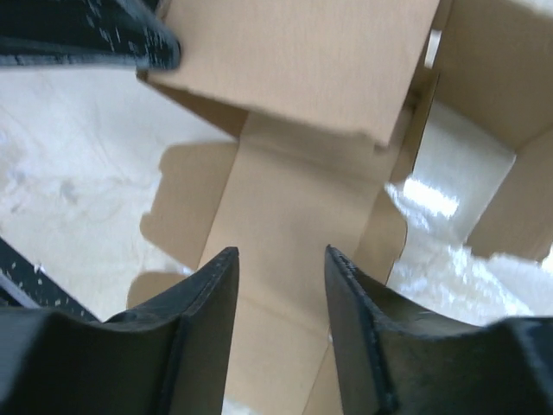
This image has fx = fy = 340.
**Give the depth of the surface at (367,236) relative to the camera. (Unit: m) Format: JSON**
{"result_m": 0.209}

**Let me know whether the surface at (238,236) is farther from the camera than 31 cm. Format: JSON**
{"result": false}

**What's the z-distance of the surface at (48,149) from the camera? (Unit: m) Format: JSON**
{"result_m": 0.286}

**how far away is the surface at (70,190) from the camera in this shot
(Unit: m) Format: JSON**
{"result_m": 0.278}

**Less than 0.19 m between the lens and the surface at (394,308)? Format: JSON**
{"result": true}

